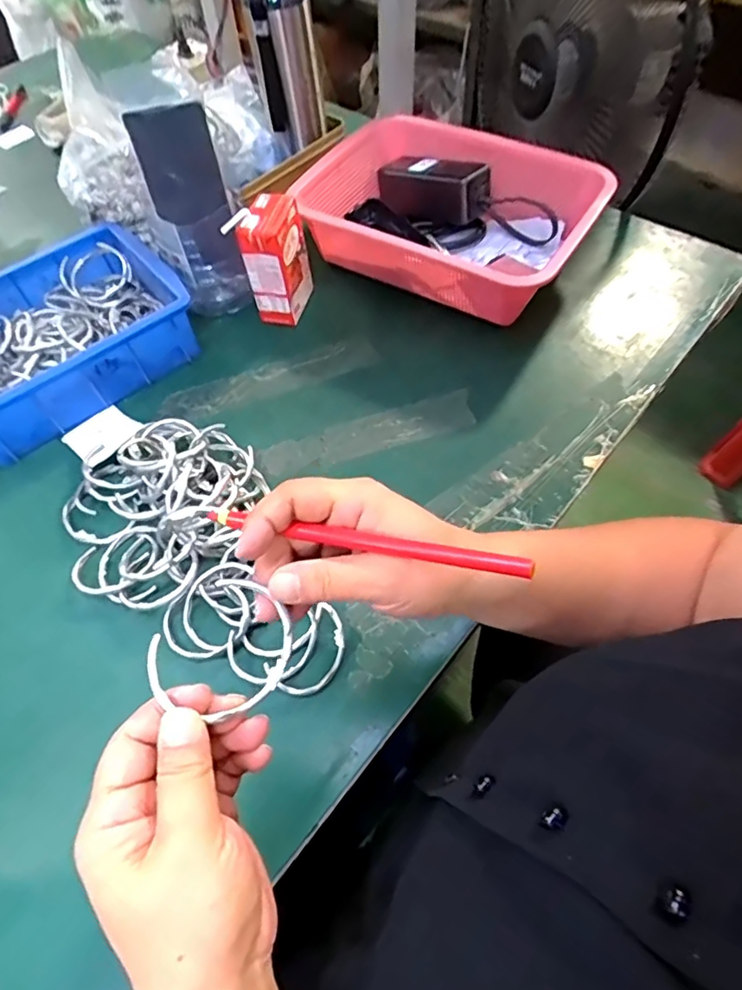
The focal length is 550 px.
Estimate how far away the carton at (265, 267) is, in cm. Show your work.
Opposite edges: (243, 208), (296, 325)
Physical size ≈ 13.2 cm
Size in pixels = √((296 − 243)² + (325 − 208)²) = 128 px
Distance = focal length × physical size / size in pixels = 550 × 13.2 / 128 = 56.7 cm
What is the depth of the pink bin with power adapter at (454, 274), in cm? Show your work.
Opposite edges: (318, 161), (572, 254)
Physical size ≈ 29.8 cm
Size in pixels = √((572 − 318)² + (254 − 161)²) = 270 px
Distance = focal length × physical size / size in pixels = 550 × 29.8 / 270 = 60.7 cm
